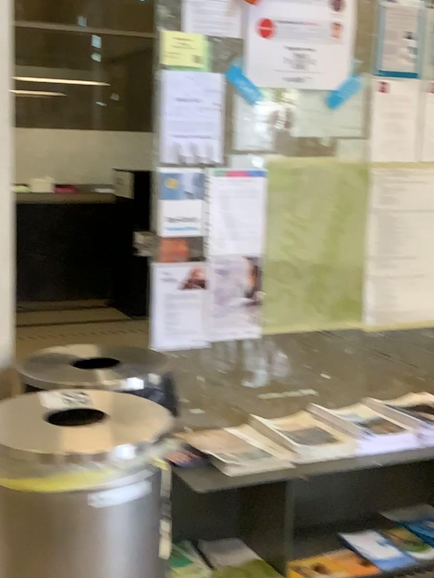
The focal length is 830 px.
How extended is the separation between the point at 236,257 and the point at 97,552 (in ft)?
5.06

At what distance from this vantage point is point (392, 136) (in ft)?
9.94

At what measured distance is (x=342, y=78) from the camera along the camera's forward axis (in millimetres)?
2902

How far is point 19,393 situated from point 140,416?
0.30 metres

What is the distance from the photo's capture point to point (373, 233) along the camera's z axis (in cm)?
307

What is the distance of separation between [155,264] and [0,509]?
4.42ft

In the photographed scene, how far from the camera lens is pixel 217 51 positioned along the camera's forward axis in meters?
2.70

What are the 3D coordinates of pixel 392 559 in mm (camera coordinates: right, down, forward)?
(592, 915, 2863)

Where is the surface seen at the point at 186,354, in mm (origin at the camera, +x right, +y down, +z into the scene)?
(-105, 223, 2840)

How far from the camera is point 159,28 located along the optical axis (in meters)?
2.62

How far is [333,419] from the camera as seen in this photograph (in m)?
2.94

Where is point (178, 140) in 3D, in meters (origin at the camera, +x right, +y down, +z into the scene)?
(-0.13, -0.49, 2.68)

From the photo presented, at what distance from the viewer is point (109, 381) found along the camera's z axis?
1.83 meters

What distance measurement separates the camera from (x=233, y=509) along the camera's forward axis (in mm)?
2992

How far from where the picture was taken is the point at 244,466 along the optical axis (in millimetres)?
2604
